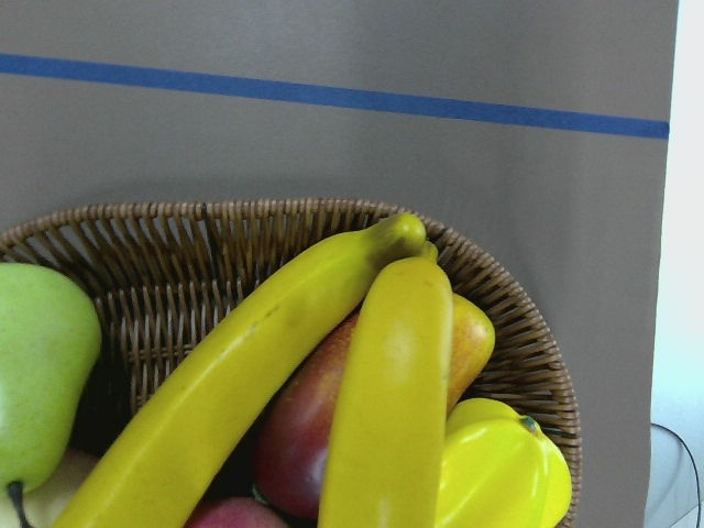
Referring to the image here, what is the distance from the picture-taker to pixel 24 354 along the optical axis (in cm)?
18.2

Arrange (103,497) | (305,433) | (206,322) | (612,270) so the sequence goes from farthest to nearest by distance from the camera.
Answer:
(612,270) → (206,322) → (305,433) → (103,497)

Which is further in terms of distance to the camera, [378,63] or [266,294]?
[378,63]

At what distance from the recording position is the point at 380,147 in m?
0.268

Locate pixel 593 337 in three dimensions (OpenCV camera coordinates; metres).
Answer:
(0.130, 0.040, 0.273)

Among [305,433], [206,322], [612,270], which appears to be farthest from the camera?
[612,270]

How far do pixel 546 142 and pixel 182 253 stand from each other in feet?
0.648

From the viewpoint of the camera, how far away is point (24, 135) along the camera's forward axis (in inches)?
10.19

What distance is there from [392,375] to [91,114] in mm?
214

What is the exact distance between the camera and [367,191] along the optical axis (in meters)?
0.267

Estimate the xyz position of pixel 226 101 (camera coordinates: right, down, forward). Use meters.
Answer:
(-0.066, -0.084, 0.265)

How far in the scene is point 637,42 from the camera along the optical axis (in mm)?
276

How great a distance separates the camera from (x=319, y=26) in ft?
0.878

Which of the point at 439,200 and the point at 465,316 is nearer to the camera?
the point at 465,316

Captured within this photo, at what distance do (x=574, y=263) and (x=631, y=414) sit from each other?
88mm

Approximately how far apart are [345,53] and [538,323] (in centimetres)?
16.9

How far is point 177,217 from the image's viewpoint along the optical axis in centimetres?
22.1

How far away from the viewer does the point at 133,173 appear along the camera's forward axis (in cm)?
26.1

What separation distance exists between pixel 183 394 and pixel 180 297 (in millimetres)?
75

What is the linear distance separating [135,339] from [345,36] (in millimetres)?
189

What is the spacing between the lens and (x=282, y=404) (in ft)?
0.672

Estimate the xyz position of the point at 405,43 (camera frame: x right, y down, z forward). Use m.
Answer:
(0.028, -0.116, 0.270)

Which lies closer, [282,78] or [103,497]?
[103,497]
